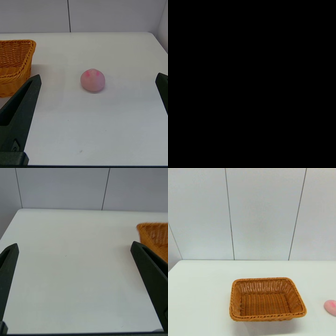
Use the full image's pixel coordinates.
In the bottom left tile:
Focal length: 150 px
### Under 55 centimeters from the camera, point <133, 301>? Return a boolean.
True

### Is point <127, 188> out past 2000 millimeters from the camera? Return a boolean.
False

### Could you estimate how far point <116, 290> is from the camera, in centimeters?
Around 40.9 centimeters

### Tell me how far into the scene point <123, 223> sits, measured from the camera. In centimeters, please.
Around 69.1 centimeters

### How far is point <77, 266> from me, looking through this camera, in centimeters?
Around 45.6 centimeters

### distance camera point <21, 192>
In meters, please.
Around 0.660 meters

